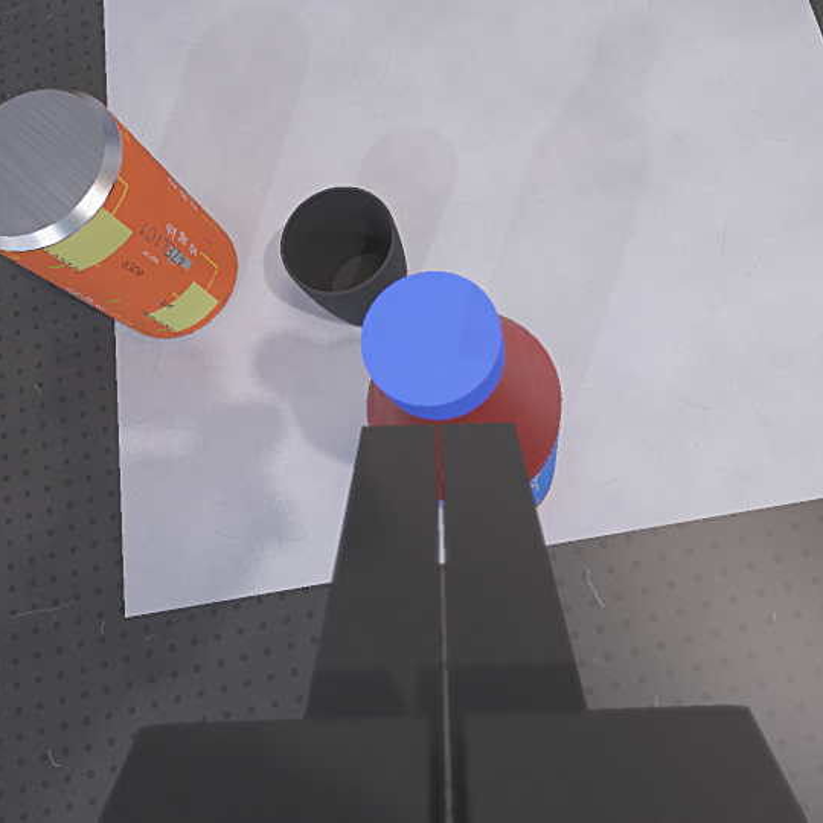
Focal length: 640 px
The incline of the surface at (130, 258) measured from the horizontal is 90°.
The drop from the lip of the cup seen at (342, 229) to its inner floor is 5 centimetres.
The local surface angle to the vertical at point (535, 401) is 23°.
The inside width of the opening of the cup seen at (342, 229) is 5 centimetres.
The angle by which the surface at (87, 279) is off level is 90°.
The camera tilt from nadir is 18°.
